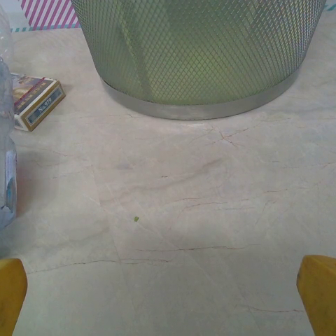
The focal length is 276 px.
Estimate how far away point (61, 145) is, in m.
0.240
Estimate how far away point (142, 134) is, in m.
0.236
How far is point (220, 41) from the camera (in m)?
0.178
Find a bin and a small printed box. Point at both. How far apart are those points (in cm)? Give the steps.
Bin: pixel (202, 49), depth ≈ 18.4 cm
Small printed box: pixel (38, 101), depth ≈ 25.8 cm
Difference in the image plane ≈ 14.4 cm
Depth difference = 25.8 - 18.4 = 7.4 cm
Straight-line distance = √(difference in the image plane² + depth difference²) = √(14.4² + 7.4²) = 16.2 cm
